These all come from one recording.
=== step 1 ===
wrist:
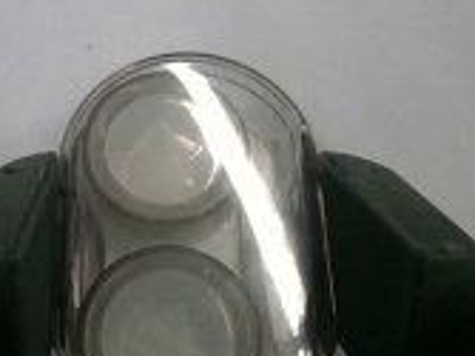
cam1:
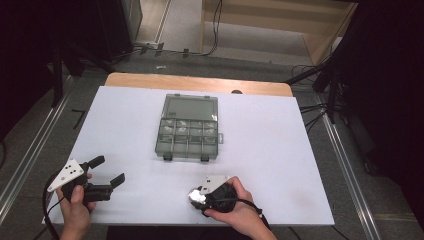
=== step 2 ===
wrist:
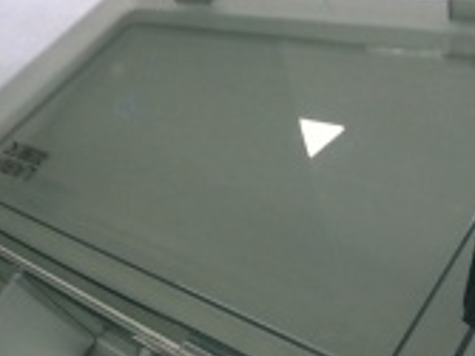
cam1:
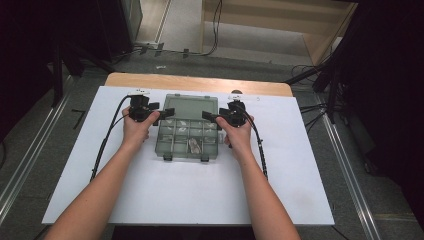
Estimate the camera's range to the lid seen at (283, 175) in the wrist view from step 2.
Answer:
20.0 centimetres
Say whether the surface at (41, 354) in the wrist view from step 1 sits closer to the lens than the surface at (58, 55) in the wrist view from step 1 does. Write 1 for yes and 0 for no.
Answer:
1
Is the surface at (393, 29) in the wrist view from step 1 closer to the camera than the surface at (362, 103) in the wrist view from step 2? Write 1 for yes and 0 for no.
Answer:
1
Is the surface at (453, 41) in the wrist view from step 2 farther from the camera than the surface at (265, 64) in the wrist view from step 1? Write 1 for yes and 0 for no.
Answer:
1
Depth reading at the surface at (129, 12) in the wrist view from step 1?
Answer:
12.6 centimetres
